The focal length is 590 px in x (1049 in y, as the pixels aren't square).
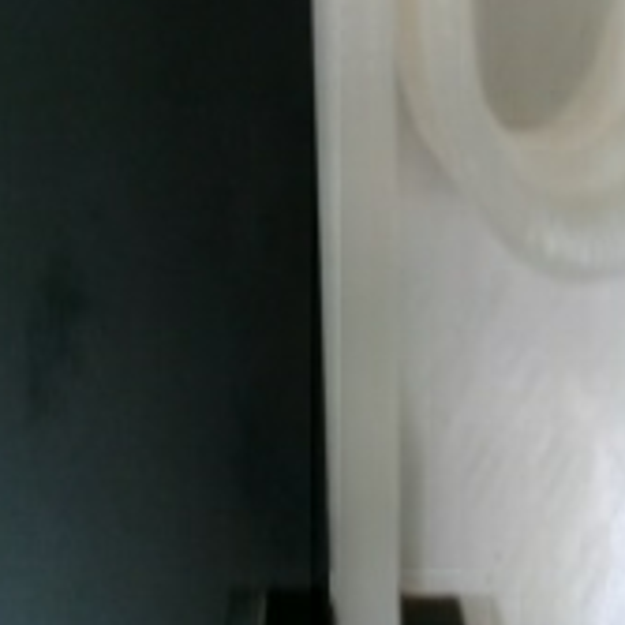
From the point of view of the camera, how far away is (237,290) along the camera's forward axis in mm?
88

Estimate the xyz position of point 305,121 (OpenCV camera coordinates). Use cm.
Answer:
(-0.1, -1.7, 9.1)

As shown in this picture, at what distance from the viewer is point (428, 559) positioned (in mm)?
108

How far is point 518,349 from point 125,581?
70 millimetres

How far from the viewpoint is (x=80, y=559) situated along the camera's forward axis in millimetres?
95

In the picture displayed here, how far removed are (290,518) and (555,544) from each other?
0.05 m

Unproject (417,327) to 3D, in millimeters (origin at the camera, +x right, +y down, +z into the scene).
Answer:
(18, 1, 102)

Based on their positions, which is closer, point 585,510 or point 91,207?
point 91,207

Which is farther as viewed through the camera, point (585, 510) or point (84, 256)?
point (585, 510)

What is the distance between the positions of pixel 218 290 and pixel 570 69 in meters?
0.06

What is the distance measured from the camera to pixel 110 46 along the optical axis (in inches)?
3.19

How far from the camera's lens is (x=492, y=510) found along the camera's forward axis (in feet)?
0.35

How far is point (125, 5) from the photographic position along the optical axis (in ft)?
0.26

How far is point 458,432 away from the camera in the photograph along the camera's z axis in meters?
0.10

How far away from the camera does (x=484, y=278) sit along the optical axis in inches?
3.96

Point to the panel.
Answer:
(364, 436)
